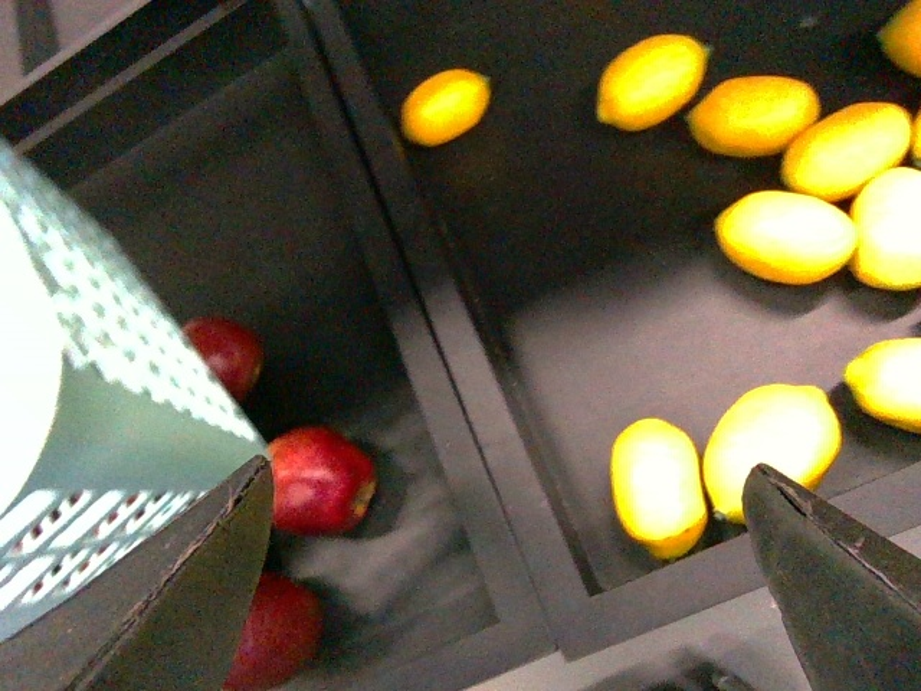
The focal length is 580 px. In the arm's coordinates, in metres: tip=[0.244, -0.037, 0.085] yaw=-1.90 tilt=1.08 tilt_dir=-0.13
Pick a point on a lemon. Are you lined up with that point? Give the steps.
Lemon: at (772, 449)
Where the gripper would land if lowered straight down: (636, 615)
Error right in the image ≈ 0.085 m
Error up in the image ≈ 0.083 m
Image right, in the arm's axes = (cos(yaw), sin(yaw)) = (cos(-1.90), sin(-1.90)) = (-0.323, -0.946)
Image up, in the arm's axes = (-sin(yaw), cos(yaw)) = (0.946, -0.323)
Move = error right × image right + error up × image up = 0.085 × (-0.323, -0.946) + 0.083 × (0.946, -0.323) = (0.051, -0.107) m
New position = tip + move = (0.244, -0.037) + (0.051, -0.107) = (0.295, -0.144) m
Length of the move = √(0.051² + (-0.107)²) = 0.119 m
Lined up (within 0.02 m)? 0.119 ≥ 0.02, so no
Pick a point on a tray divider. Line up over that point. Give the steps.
Tray divider: at (438, 328)
Where the gripper would land if lowered straight down: (636, 615)
Error right in the image ≈ -0.111 m
Error up in the image ≈ 0.189 m
Image right, in the arm's axes = (cos(yaw), sin(yaw)) = (cos(-1.90), sin(-1.90)) = (-0.323, -0.946)
Image up, in the arm's axes = (-sin(yaw), cos(yaw)) = (0.946, -0.323)
Move = error right × image right + error up × image up = -0.111 × (-0.323, -0.946) + 0.189 × (0.946, -0.323) = (0.215, 0.044) m
New position = tip + move = (0.244, -0.037) + (0.215, 0.044) = (0.459, 0.007) m
Length of the move = √(0.215² + 0.044²) = 0.219 m
Lined up before moving (within 0.02 m)? 0.219 ≥ 0.02, so no
